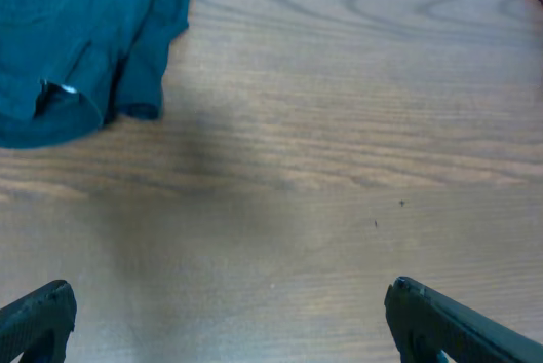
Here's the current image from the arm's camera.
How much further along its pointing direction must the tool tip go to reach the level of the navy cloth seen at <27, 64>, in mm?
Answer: 226 mm from the fingertips.
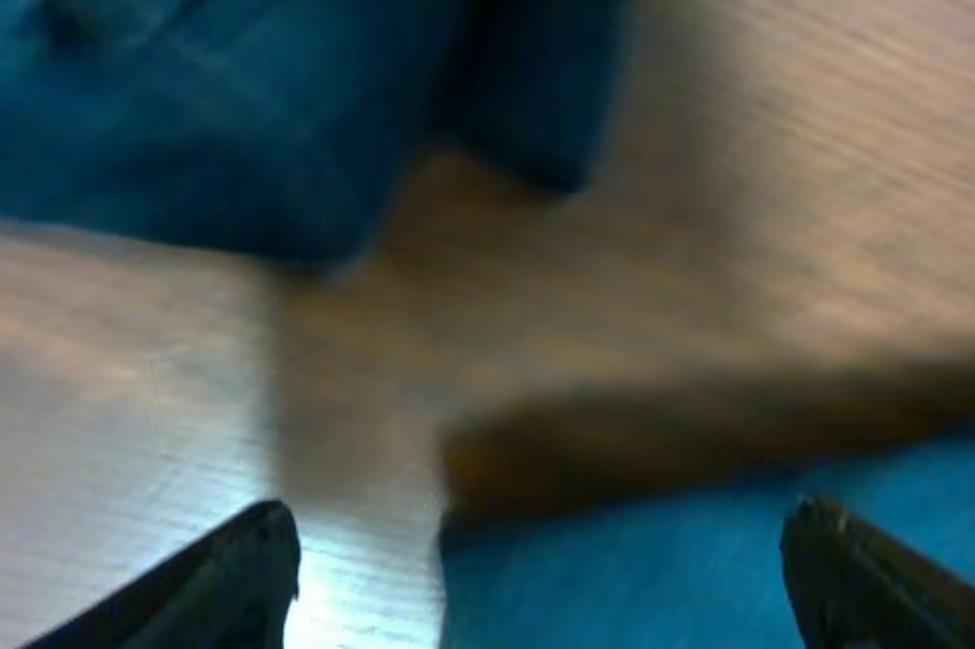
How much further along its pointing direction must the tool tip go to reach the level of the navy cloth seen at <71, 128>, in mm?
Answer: 42 mm from the fingertips.
